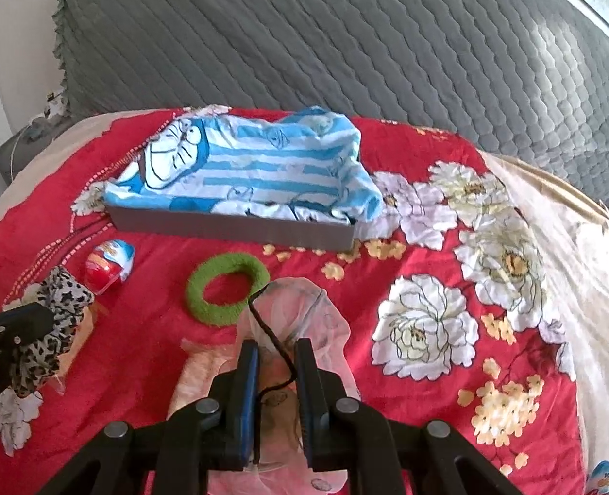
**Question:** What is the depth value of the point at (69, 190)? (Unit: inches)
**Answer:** 14.4 in

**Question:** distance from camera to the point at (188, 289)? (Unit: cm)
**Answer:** 24.9 cm

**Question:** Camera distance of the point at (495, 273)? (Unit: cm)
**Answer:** 29.1 cm

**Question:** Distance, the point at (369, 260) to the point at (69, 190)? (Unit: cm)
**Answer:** 46.0 cm

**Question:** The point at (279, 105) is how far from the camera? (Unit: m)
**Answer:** 0.644 m

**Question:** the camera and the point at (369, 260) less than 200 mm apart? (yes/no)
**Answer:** no

